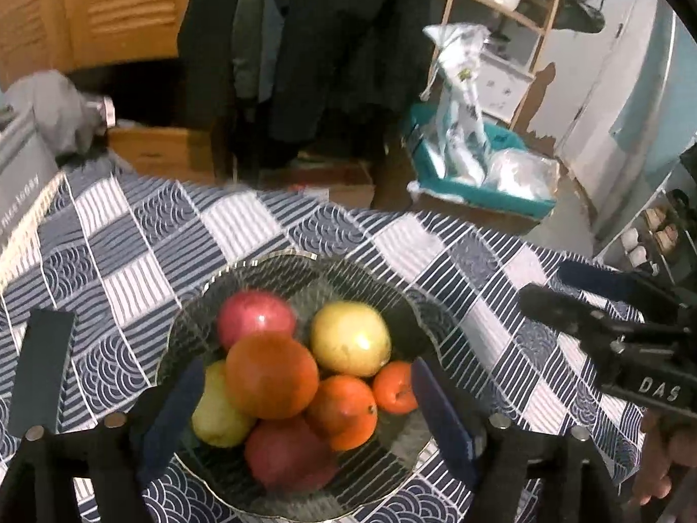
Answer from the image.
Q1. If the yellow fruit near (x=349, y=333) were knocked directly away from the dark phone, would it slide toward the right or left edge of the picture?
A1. Right.

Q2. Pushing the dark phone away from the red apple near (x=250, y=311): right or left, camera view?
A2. Left.

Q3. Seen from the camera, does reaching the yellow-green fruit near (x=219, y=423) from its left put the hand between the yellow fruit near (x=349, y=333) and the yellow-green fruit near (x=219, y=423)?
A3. No.

